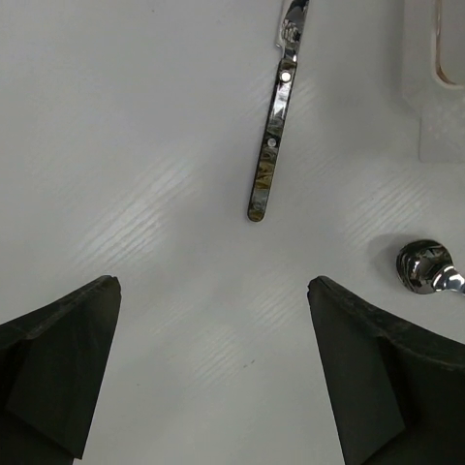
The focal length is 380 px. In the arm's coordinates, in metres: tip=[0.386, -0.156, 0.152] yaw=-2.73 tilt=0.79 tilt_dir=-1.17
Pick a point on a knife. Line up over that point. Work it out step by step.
Knife: pixel (282, 101)
Where the gripper would land: (219, 241)
Error right in the image ≈ 0.045 m
Error up in the image ≈ 0.099 m
Image right, in the arm's axes = (cos(yaw), sin(yaw)) = (cos(-2.73), sin(-2.73)) = (-0.916, -0.400)
Image up, in the arm's axes = (-sin(yaw), cos(yaw)) = (0.400, -0.916)
Move = error right × image right + error up × image up = 0.045 × (-0.916, -0.400) + 0.099 × (0.400, -0.916) = (-0.002, -0.109) m
Goal = tip + move = (0.386, -0.156) + (-0.002, -0.109) = (0.384, -0.265) m
Length of the move = √((-0.002)² + (-0.109)²) = 0.109 m
Lined up before moving (within 0.02 m)? 0.109 ≥ 0.02, so no
